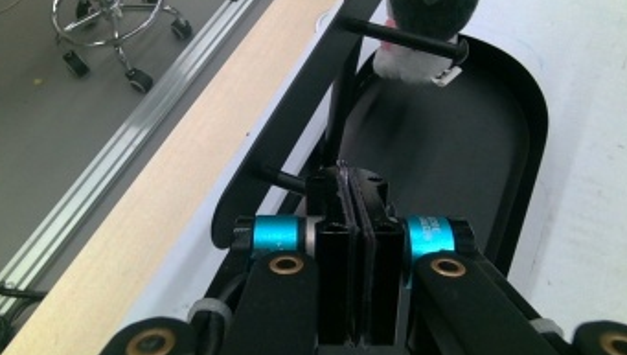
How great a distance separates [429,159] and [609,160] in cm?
14.4

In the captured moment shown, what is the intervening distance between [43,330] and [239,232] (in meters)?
0.29

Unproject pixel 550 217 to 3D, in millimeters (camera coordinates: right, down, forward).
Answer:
(179, 31, 303)

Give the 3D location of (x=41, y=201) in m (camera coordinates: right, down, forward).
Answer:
(-0.708, 0.062, 1.011)

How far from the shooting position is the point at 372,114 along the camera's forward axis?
34.1 centimetres

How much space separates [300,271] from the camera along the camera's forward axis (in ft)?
0.23

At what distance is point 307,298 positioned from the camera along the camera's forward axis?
0.208 feet

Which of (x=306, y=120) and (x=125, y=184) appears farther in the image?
(x=125, y=184)

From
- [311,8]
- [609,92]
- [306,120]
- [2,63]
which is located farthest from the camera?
[2,63]

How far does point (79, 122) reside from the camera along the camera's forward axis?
1.10 metres

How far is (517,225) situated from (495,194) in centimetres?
2.8

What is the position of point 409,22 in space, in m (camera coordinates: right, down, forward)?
(0.061, -0.098, 0.256)

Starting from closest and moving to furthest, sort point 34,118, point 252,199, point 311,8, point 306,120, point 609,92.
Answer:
point 252,199
point 306,120
point 609,92
point 311,8
point 34,118

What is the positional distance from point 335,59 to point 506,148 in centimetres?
23.7

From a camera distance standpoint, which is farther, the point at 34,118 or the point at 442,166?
the point at 34,118

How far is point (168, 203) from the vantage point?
1.089 ft

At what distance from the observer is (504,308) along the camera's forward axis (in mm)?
62

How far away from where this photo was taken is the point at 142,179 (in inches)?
13.51

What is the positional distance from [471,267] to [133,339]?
0.188ft

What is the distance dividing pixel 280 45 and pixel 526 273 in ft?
0.98

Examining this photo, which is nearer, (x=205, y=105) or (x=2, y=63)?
(x=205, y=105)

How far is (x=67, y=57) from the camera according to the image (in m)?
1.12

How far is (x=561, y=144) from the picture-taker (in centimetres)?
32.9
